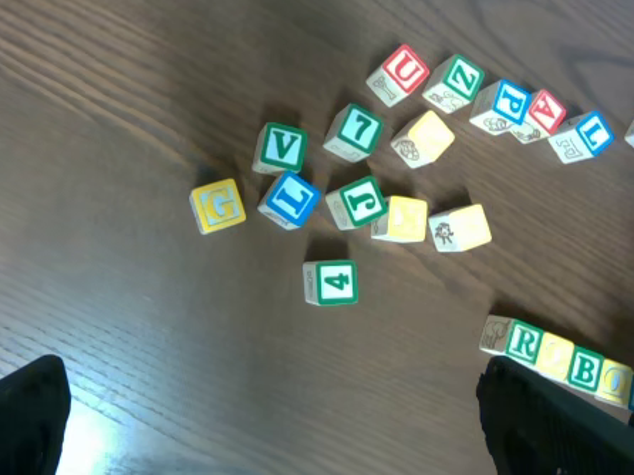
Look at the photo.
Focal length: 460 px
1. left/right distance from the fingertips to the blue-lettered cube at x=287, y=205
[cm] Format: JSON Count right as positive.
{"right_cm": 1.2}
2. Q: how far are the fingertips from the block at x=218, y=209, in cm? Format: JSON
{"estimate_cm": 22.1}
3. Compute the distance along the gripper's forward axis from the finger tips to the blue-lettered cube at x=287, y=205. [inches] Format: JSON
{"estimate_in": 8.7}
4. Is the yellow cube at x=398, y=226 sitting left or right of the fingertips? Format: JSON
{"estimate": "right"}
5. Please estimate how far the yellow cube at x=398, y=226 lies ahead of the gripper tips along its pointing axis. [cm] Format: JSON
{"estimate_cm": 23.1}
